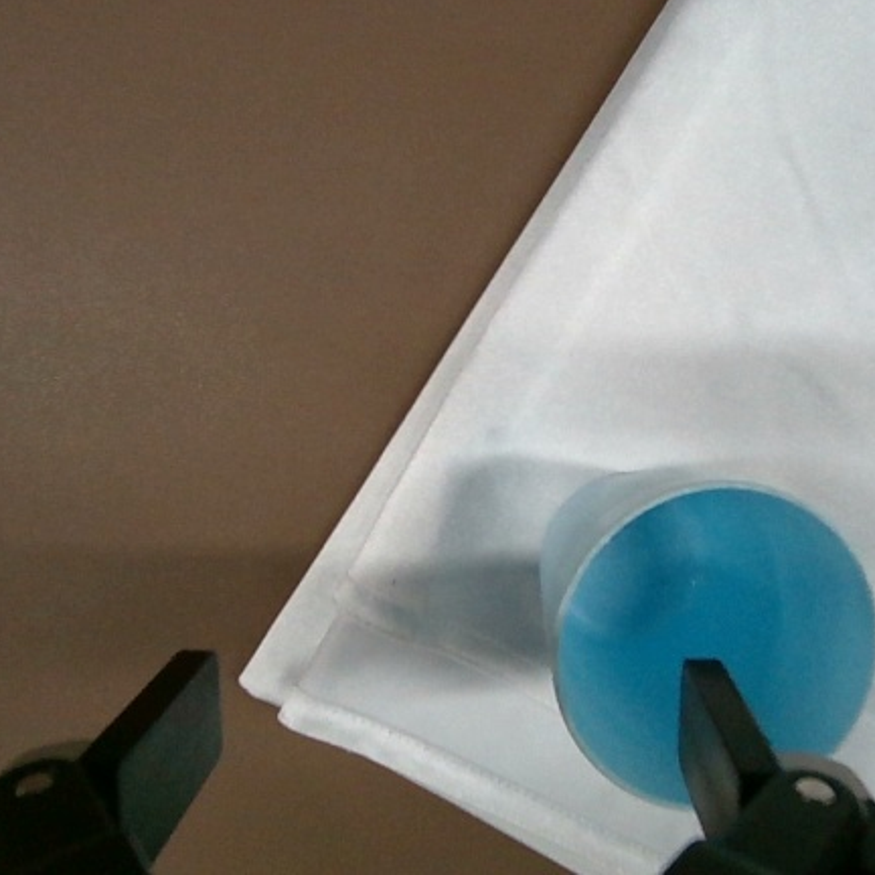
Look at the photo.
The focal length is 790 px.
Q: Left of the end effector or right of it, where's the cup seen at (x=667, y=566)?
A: I'd say right.
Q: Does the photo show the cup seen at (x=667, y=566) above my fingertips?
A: Yes.
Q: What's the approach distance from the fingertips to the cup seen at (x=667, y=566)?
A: It's 9.5 cm.
